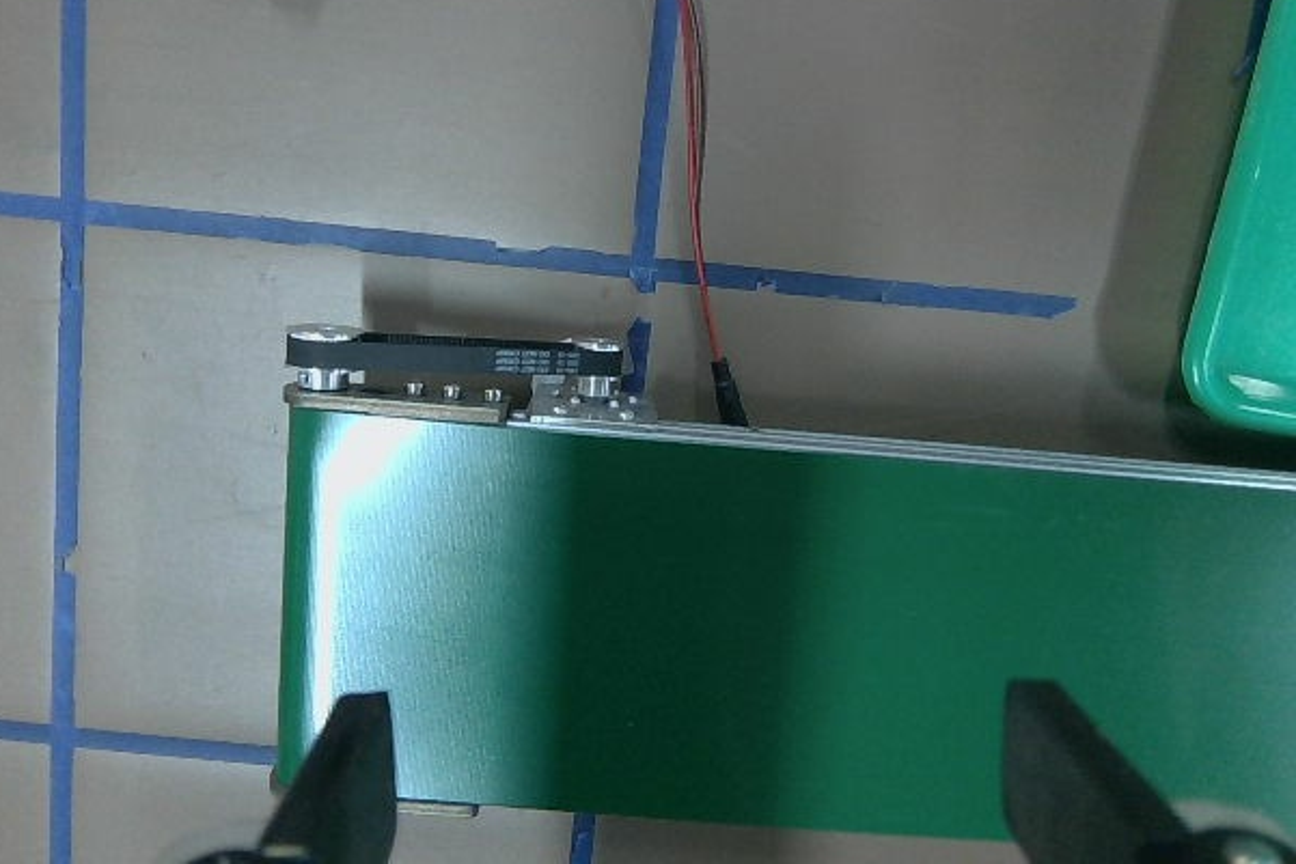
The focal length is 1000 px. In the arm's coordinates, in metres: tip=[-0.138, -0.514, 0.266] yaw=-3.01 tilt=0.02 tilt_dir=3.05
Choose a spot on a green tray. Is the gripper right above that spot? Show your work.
Green tray: pixel (1241, 341)
Going straight down, the gripper lands at: (639, 446)
Error right in the image ≈ 0.258 m
Error up in the image ≈ 0.026 m
Image right, in the arm's axes = (cos(yaw), sin(yaw)) = (cos(-3.01), sin(-3.01)) = (-0.991, -0.131)
Image up, in the arm's axes = (-sin(yaw), cos(yaw)) = (0.131, -0.991)
Move = error right × image right + error up × image up = 0.258 × (-0.991, -0.131) + 0.026 × (0.131, -0.991) = (-0.252, -0.060) m
New position = tip + move = (-0.138, -0.514) + (-0.252, -0.060) = (-0.390, -0.574) m
Distance to move = √((-0.252)² + (-0.060)²) = 0.259 m
Lined up (within 0.02 m)? 0.259 ≥ 0.02, so no
